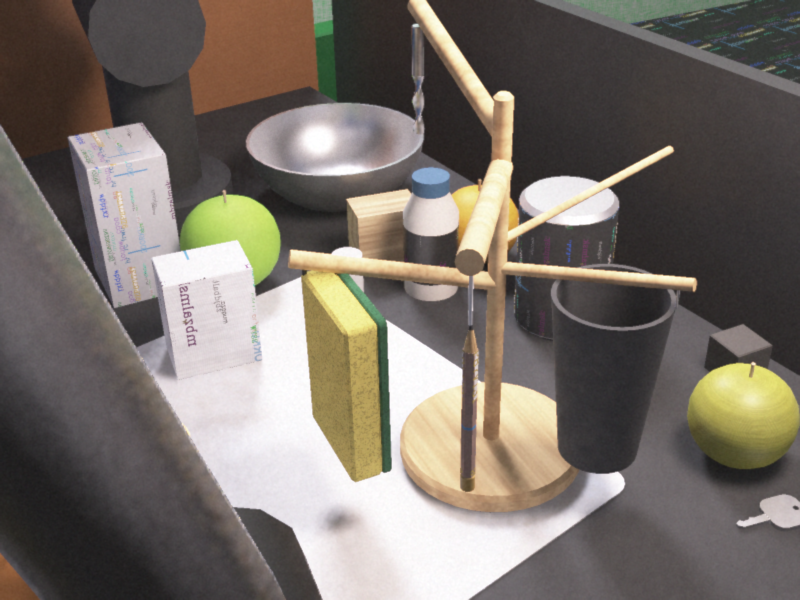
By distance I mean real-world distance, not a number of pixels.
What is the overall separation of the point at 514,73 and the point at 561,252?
312mm

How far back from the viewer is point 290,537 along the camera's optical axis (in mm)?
433

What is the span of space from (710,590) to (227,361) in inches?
14.91

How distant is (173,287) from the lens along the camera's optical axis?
729 millimetres

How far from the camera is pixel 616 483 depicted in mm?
669

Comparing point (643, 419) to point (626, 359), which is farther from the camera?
point (643, 419)

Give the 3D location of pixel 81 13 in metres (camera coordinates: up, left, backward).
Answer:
(0.243, 0.270, -0.877)

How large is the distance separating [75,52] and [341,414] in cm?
66.9

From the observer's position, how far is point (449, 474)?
65.9 centimetres

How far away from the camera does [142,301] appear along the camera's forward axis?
0.87 m

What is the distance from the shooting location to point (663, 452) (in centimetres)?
69.5

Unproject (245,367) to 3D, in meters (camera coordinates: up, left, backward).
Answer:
(-0.051, 0.117, -0.783)

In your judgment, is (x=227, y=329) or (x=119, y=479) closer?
(x=119, y=479)

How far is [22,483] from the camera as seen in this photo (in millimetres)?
286

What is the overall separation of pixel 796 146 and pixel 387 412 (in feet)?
1.26

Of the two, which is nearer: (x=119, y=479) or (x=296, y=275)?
(x=119, y=479)

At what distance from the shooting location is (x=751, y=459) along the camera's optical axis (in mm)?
652
